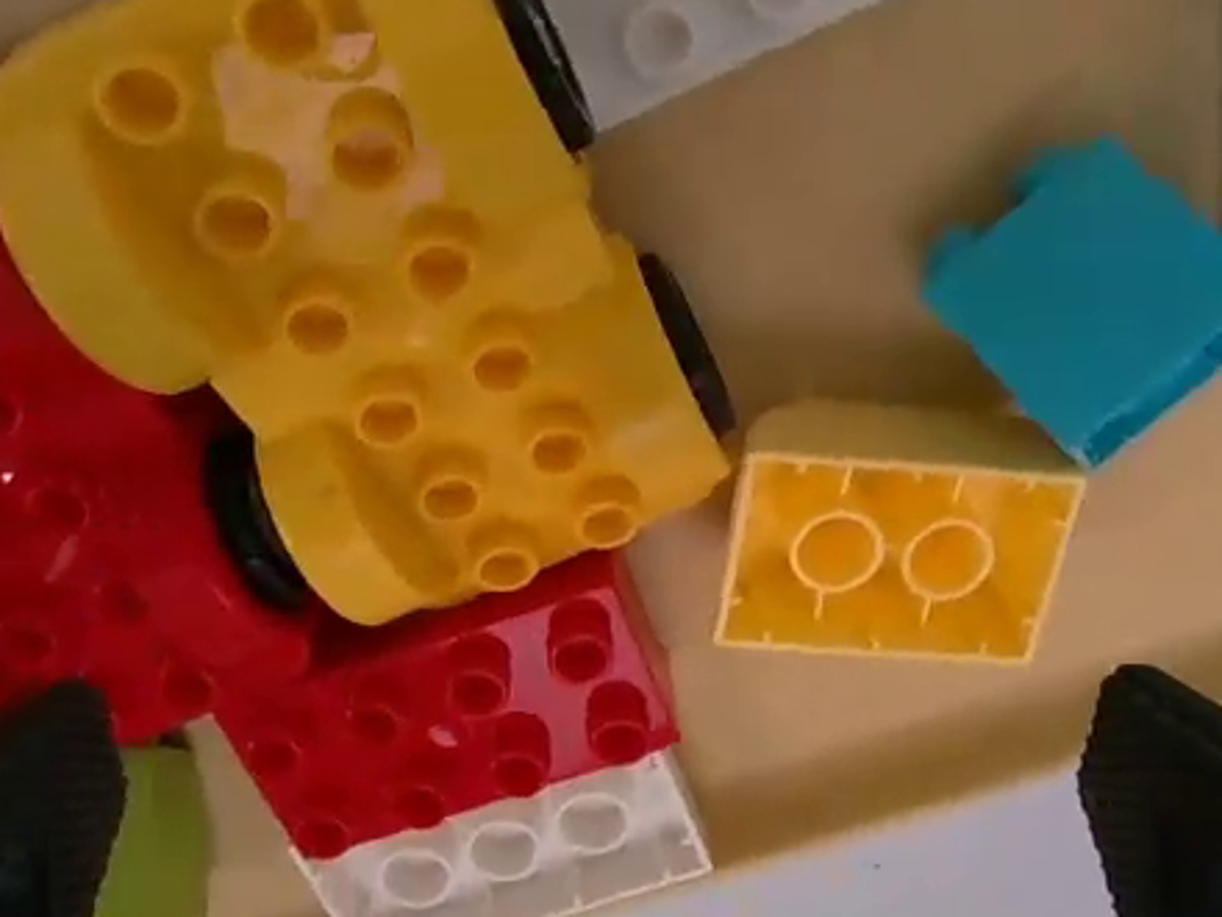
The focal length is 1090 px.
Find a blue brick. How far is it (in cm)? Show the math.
Pixel: (1106, 301)
Edge pixels: (1020, 200), (1190, 392)
Size in the image = √((1190 − 1020)² + (392 − 200)²) = 256 px
Physical size ≈ 3.4 cm
Distance = focal length × physical size ÷ size in the image = 1090 × 3.4 ÷ 256 = 14.5 cm
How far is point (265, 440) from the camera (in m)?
0.14
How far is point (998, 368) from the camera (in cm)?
14.5
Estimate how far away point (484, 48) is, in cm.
10.6
